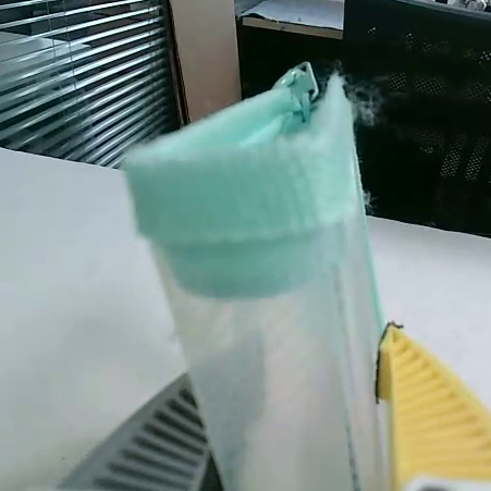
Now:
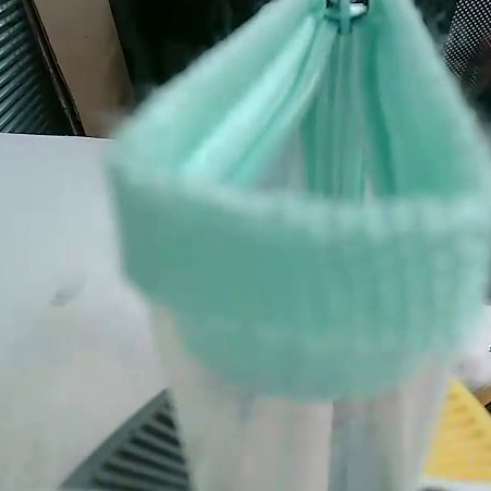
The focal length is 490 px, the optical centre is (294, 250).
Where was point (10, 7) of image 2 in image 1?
[158, 64]
